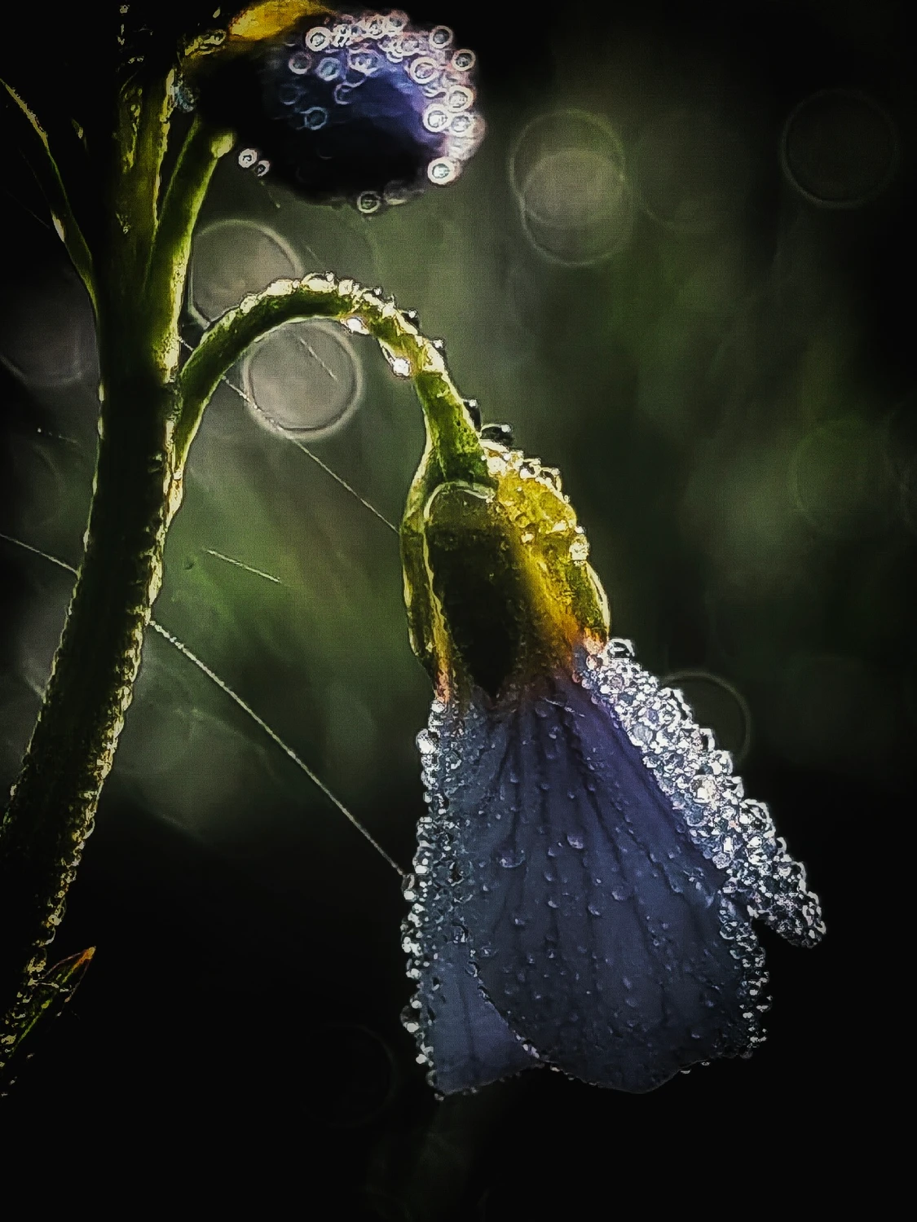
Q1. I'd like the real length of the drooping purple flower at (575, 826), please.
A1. Maybe 13 mm.

